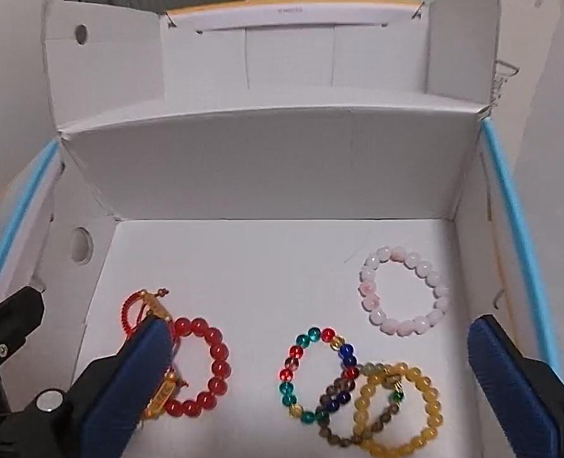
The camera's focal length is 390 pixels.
> If I'm looking through this camera, how far away is the spot at pixel (x=160, y=270), in mm? A rough figure will do. Spell it out.
three hundred thirty-eight millimetres
> Which one is closer up, the spot at pixel (x=136, y=236) or the spot at pixel (x=202, y=127)?
the spot at pixel (x=202, y=127)
> How far does the camera sit from the spot at pixel (x=226, y=247), in mm? A rough figure will do. Spell it out.
three hundred forty-one millimetres
> Tell me the distance between the camera and the spot at pixel (x=376, y=298). (Unit: mm) A rough figure will do. Spell it out.
two hundred eighty-five millimetres
> What's the depth of the spot at pixel (x=143, y=181) in this frame, in mm? A rough figure will do. Spell it out.
three hundred twenty-five millimetres
> How far is the spot at pixel (x=118, y=122) from where the picture was taken, in mm? A rough figure will do. Spell it out.
two hundred seventy-four millimetres
> Calculate the distance from the spot at pixel (x=136, y=236) to the spot at pixel (x=160, y=270). (Unit: mm) A rough figure will do. Spell it out.
fifty-one millimetres
> distance the spot at pixel (x=376, y=298) and the spot at pixel (x=202, y=127)
(Unit: mm) A rough figure will do. Spell it out.
one hundred eighty millimetres
